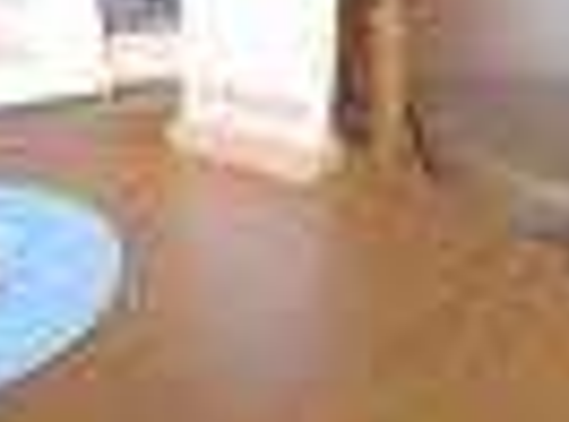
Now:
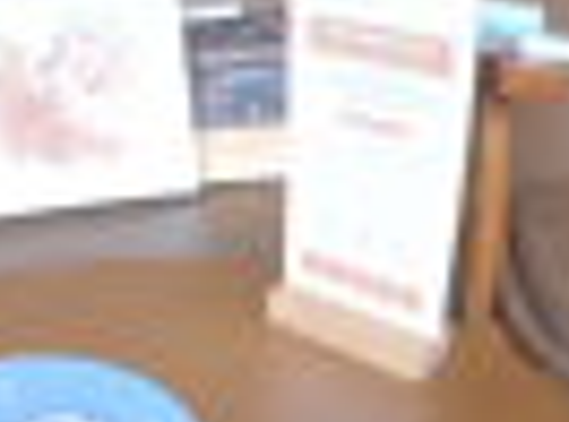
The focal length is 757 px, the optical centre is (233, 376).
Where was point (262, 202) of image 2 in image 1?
[167, 93]
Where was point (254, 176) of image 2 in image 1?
[160, 75]
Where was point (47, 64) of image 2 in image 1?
out of view
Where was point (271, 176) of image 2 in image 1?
[179, 74]
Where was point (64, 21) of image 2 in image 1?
out of view
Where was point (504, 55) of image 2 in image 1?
out of view
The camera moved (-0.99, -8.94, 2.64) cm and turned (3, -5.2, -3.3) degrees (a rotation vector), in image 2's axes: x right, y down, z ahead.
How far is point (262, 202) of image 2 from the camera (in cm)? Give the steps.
In image 1: (167, 93)
Lens distortion: too large to triangulate
Estimated depth ≈ 82.2 cm
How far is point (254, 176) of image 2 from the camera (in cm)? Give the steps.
In image 1: (160, 75)
Lens distortion: too large to triangulate
Estimated depth ≈ 86.8 cm
